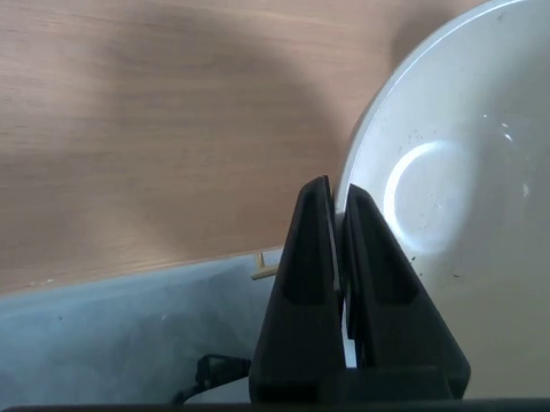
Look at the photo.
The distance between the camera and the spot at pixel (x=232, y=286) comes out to 0.962 m.
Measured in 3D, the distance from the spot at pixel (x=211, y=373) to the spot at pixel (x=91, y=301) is 0.303 m.
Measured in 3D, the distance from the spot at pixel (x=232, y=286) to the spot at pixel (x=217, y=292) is 0.041 m.
